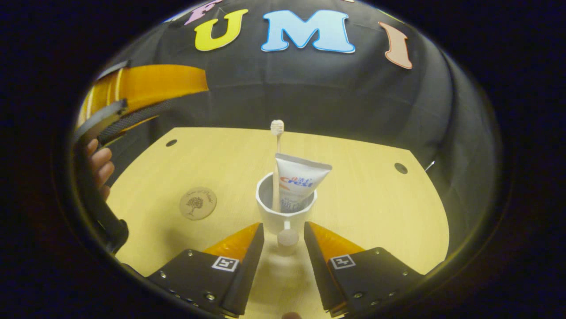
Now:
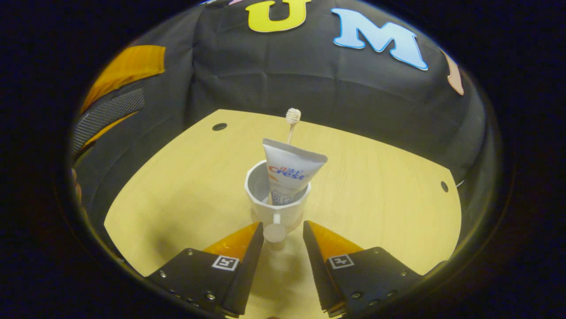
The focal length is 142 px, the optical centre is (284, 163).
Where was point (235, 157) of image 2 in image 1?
[176, 164]
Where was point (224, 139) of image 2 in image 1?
[172, 152]
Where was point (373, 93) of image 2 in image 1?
[301, 89]
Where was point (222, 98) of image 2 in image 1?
[176, 117]
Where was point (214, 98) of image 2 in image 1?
[172, 118]
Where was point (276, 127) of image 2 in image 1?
[213, 136]
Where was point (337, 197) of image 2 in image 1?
[250, 187]
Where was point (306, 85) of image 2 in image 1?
[240, 95]
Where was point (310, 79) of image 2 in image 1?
[243, 88]
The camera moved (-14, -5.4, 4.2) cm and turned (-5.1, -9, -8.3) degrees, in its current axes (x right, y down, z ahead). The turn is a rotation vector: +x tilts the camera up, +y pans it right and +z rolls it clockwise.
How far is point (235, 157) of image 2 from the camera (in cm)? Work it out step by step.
In image 1: (176, 164)
Lens distortion: too large to triangulate
Depth ≈ 34.0 cm
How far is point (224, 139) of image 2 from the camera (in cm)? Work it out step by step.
In image 1: (172, 152)
Lens distortion: too large to triangulate
Depth ≈ 39.4 cm
